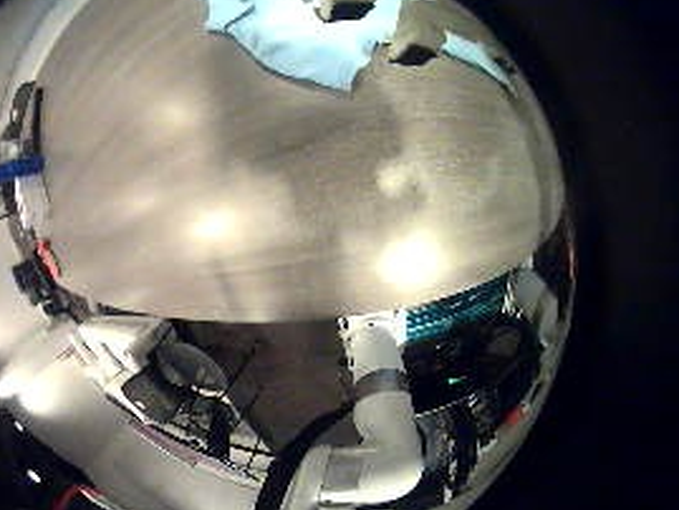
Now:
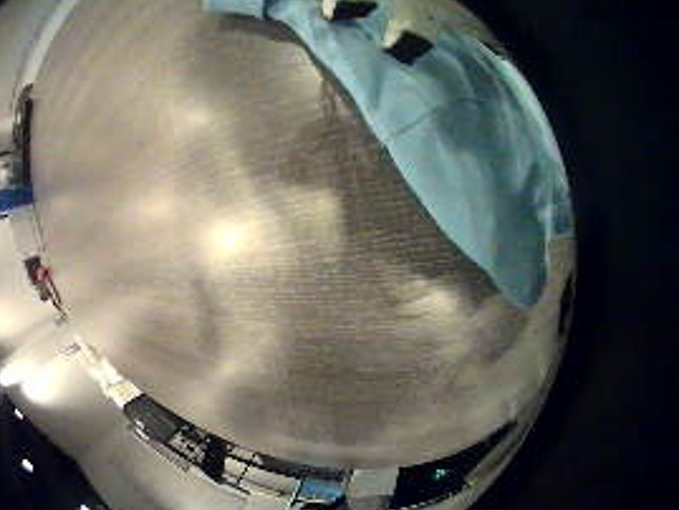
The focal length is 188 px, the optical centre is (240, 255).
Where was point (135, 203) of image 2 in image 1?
[169, 104]
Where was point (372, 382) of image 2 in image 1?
[296, 149]
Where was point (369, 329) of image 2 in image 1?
[279, 116]
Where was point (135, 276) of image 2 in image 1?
[161, 148]
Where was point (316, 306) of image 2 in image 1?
[255, 114]
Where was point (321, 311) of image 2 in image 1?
[258, 115]
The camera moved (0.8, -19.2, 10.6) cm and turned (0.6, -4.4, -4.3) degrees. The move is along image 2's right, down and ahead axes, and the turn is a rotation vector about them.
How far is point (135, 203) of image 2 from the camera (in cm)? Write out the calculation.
In image 1: (169, 104)
Lens distortion: too large to triangulate
Estimated depth ≈ 12.7 cm
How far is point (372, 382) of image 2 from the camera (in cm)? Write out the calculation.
In image 1: (296, 149)
Lens distortion: too large to triangulate
Estimated depth ≈ 8.5 cm
